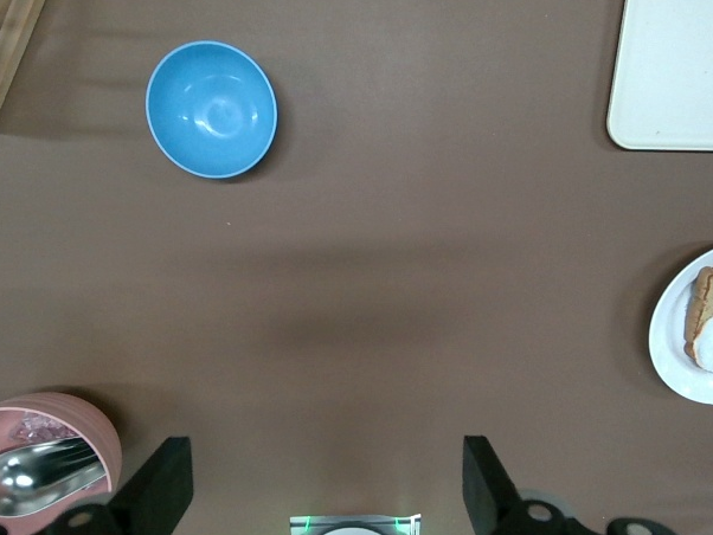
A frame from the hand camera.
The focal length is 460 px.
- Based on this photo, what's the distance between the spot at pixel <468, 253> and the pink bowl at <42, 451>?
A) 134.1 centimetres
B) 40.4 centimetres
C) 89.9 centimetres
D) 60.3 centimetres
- D
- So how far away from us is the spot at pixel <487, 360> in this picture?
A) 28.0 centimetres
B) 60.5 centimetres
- B
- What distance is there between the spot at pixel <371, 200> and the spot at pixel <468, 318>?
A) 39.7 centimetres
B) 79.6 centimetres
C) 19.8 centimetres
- C
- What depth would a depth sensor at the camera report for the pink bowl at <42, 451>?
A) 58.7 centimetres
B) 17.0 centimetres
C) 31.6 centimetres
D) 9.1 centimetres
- A
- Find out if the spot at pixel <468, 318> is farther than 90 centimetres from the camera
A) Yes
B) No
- B
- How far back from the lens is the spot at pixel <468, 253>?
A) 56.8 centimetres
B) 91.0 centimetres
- A
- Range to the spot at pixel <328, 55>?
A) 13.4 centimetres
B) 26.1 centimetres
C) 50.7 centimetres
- C
